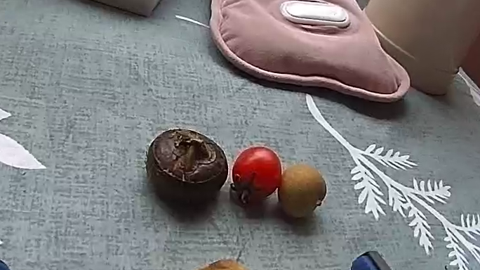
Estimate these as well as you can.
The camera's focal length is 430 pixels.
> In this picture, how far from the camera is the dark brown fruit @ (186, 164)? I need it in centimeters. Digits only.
20.5
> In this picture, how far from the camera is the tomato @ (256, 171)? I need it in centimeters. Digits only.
21.5
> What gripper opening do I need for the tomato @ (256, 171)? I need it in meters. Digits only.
0.026
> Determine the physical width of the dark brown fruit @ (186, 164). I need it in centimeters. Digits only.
4.1
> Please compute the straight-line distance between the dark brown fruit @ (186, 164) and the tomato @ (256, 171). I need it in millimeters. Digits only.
37
